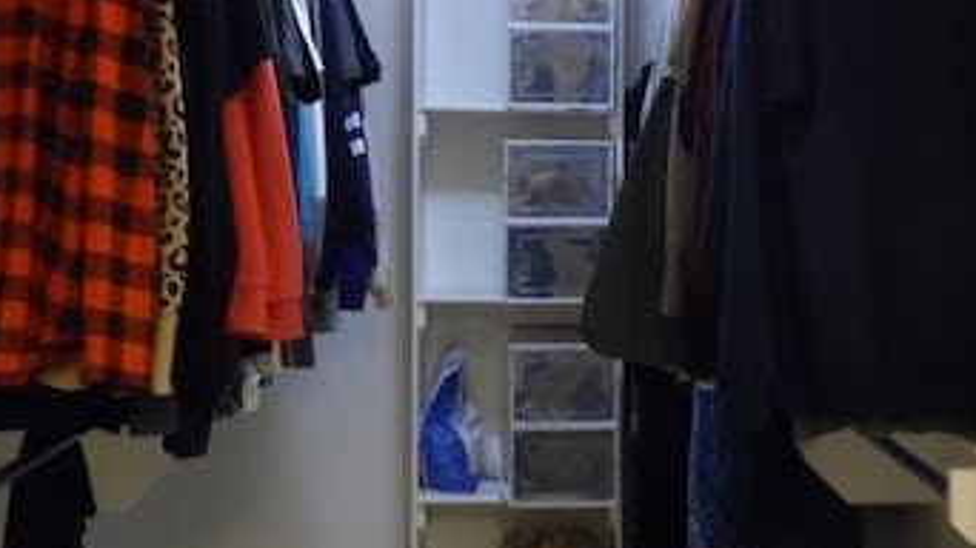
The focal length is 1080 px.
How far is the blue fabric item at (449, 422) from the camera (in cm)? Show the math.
Edge pixels: (451, 349), (457, 494)
Real span ~ 36.8 cm
Span in pixels = sqrt((457 - 451)**2 + (494 - 349)**2) = 145 px
Distance from the camera = focal length * real span / span in pixels = 1080 * 36.8 / 145 = 274.1 cm
